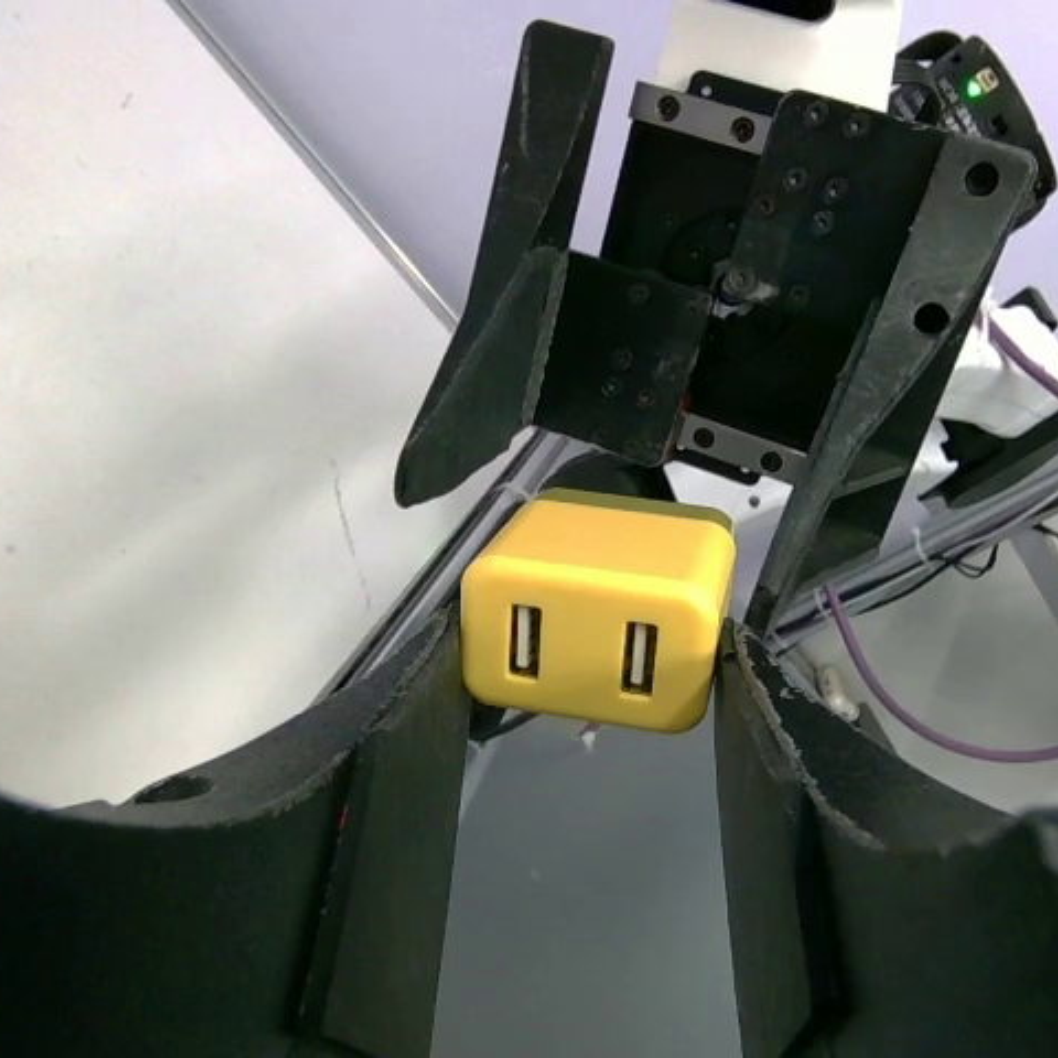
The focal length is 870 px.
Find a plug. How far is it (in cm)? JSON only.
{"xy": [596, 605], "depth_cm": 13.0}
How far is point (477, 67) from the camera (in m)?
0.67
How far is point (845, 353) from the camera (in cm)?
21.7
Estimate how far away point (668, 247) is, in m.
0.23
